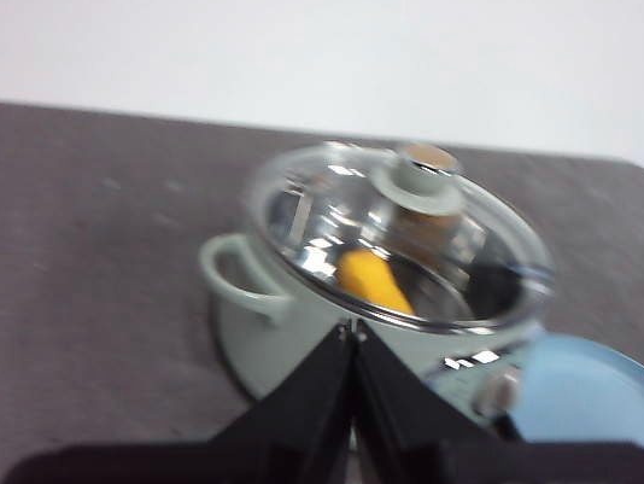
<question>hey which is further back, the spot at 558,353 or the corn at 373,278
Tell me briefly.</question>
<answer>The spot at 558,353 is the farther one.</answer>
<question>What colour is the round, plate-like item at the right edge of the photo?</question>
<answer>Light blue</answer>
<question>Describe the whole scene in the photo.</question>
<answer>A pale pot with a clear glass lid sits on a dark grey surface, with a yellow-orange item visible through the lid. A blue round item lies beside the pot on the right, and dark gripper fingers reach in from the bottom. The background behind the surface is plain and whitish.</answer>
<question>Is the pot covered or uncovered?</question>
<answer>Covered by its lid</answer>
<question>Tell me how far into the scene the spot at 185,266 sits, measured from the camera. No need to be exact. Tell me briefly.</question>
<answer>Roughly 21 in from the viewpoint.</answer>
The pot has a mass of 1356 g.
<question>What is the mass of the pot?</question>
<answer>The pot has a mass of 1356 g.</answer>
